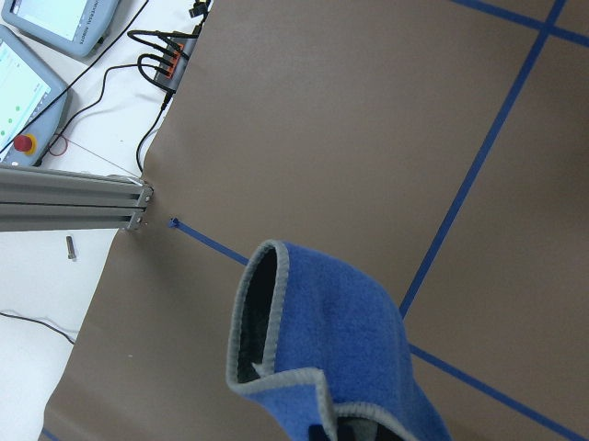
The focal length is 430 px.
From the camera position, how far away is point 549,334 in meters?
0.47

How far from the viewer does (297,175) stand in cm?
54.3

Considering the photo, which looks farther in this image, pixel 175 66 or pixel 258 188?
pixel 175 66

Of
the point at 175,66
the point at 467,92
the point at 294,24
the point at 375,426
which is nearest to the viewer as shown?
the point at 375,426

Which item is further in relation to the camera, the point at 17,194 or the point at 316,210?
the point at 316,210

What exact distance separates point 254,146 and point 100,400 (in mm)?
440

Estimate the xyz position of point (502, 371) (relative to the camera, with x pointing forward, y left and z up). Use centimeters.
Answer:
(47.8, -23.3, -17.2)

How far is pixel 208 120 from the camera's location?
576mm

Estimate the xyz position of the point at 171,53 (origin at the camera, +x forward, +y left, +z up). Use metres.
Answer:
(0.652, 0.190, 0.254)

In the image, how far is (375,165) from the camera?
1.693ft

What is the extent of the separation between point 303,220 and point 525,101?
0.941 feet

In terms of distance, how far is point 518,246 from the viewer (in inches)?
18.61

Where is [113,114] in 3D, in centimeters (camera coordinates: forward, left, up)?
(74.2, 31.7, 18.3)

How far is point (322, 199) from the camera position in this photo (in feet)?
1.75

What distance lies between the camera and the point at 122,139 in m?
0.74

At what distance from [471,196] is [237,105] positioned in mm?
314

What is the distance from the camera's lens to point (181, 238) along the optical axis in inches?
23.22

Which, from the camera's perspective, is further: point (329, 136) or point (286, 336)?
point (329, 136)

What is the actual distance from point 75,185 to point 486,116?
0.46 metres

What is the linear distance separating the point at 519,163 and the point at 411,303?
200mm

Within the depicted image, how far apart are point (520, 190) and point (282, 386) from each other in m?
0.41

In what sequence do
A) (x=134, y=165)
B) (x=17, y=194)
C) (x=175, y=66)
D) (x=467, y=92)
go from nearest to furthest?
(x=17, y=194) < (x=467, y=92) < (x=175, y=66) < (x=134, y=165)

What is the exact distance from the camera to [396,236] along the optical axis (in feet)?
1.67
